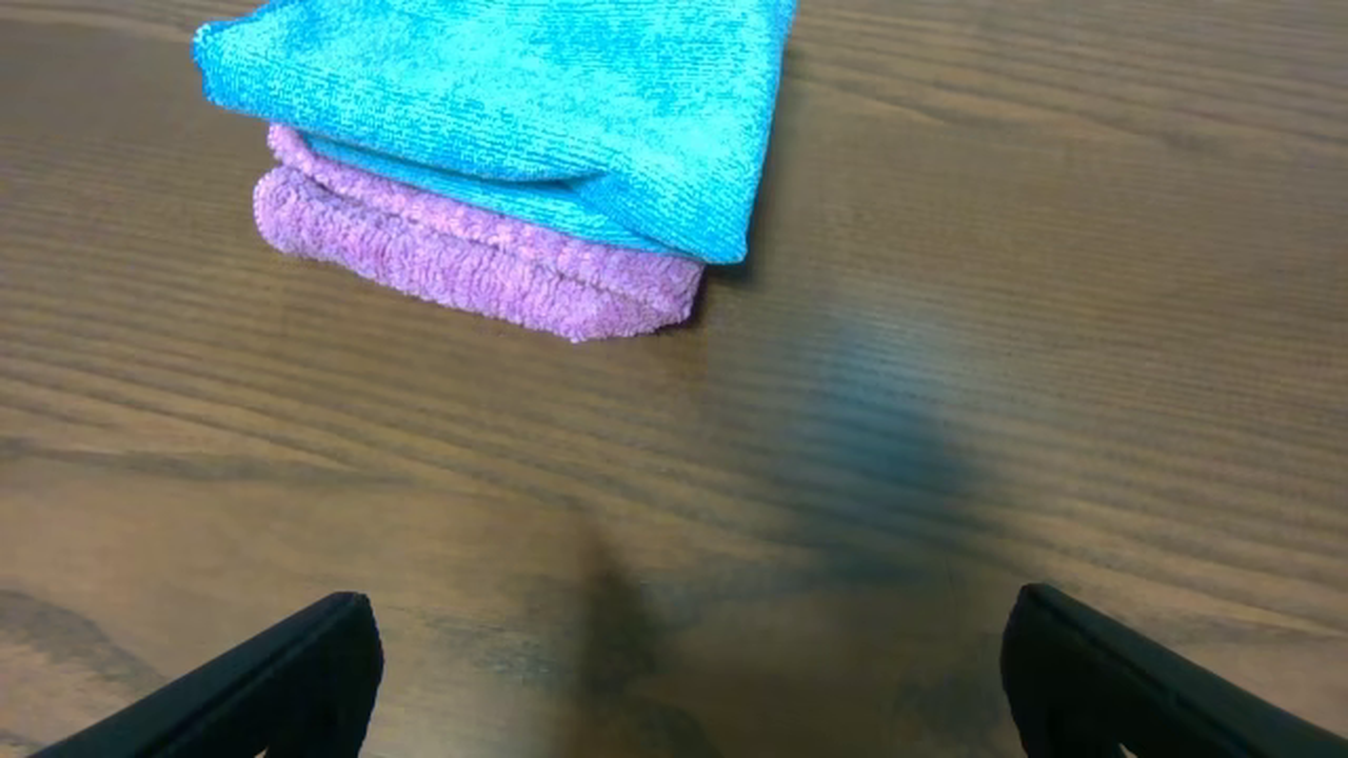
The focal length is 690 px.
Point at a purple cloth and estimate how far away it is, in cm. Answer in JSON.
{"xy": [460, 255], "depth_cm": 21.5}
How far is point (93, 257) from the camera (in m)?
0.244
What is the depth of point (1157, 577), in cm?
18.2
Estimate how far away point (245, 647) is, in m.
0.075
